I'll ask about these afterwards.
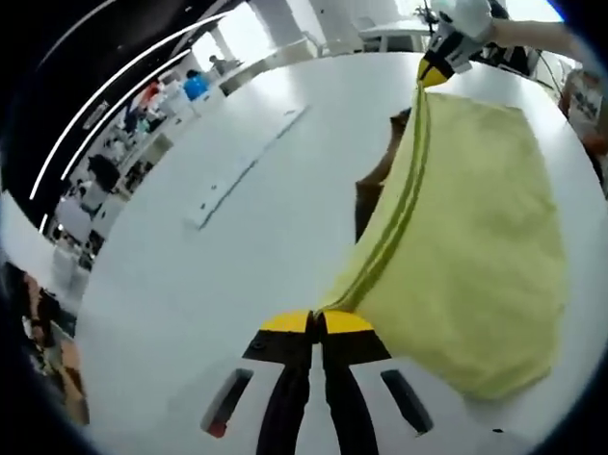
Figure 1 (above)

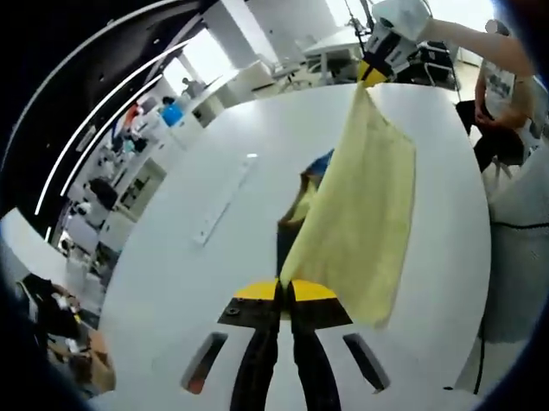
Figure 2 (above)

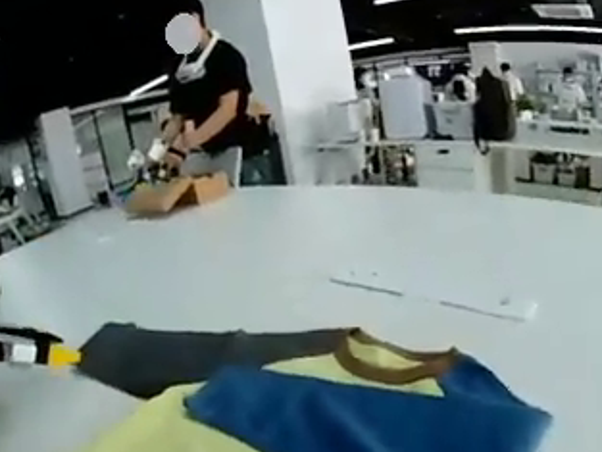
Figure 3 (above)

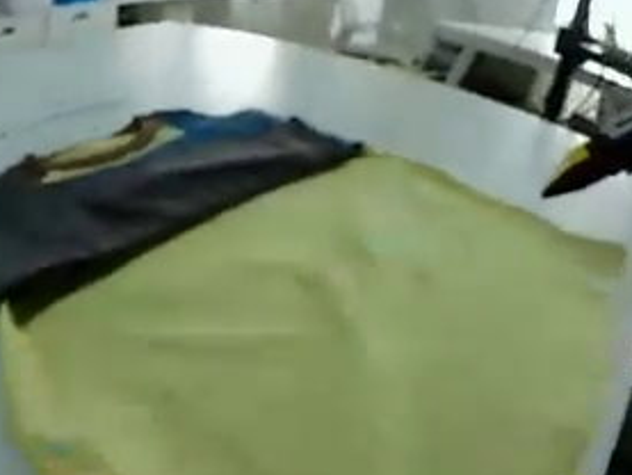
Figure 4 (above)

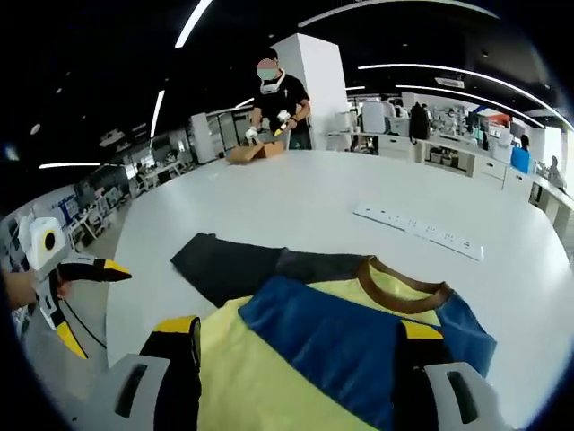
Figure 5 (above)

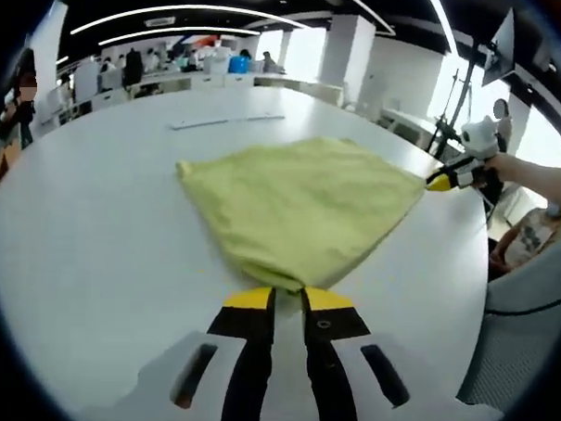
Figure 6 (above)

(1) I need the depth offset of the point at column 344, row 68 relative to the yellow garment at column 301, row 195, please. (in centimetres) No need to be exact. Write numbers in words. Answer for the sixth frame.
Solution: Three hundred three centimetres.
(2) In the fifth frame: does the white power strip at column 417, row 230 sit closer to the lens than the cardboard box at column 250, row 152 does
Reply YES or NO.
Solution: YES.
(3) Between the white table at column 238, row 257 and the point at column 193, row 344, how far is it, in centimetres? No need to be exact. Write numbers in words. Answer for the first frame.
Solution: Eleven centimetres.
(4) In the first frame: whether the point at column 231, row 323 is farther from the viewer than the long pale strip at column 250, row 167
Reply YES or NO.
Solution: NO.
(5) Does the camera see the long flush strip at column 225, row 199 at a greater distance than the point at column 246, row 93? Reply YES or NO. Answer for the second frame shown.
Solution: NO.
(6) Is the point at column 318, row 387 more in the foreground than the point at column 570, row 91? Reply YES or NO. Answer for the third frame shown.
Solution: YES.
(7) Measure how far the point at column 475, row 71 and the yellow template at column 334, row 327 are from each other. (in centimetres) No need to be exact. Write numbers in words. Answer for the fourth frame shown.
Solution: Two hundred fifty-one centimetres.
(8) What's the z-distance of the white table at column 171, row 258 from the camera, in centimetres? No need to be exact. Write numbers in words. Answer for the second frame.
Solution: Forty-five centimetres.
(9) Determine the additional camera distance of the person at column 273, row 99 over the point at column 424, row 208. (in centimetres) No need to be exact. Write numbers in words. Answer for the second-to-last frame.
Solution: Seventy-four centimetres.
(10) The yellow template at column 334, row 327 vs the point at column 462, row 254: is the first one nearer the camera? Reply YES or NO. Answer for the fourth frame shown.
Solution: YES.
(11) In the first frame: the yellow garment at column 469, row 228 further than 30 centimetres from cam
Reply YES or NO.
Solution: NO.
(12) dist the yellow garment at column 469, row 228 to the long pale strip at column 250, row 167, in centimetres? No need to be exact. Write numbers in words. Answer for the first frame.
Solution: Twenty-seven centimetres.
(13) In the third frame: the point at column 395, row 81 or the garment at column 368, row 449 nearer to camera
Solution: The garment at column 368, row 449.
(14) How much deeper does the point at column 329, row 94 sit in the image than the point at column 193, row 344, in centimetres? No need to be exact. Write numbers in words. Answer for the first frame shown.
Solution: Eighteen centimetres.
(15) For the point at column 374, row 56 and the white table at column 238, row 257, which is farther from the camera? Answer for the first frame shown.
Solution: The point at column 374, row 56.
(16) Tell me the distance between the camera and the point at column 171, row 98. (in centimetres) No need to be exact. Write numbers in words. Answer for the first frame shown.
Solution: One hundred forty-four centimetres.
